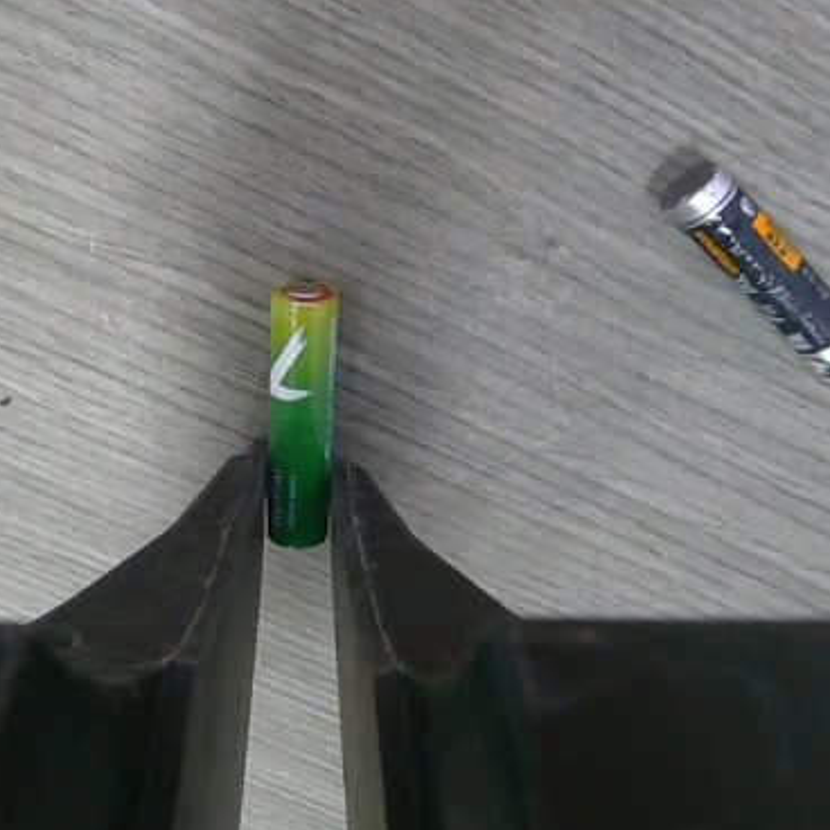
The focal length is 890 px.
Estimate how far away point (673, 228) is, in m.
0.135
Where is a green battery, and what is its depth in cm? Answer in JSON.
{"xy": [303, 305], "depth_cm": 13.2}
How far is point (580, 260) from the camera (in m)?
0.137
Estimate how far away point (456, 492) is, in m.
0.151
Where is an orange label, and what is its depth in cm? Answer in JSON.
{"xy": [774, 237], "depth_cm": 12.7}
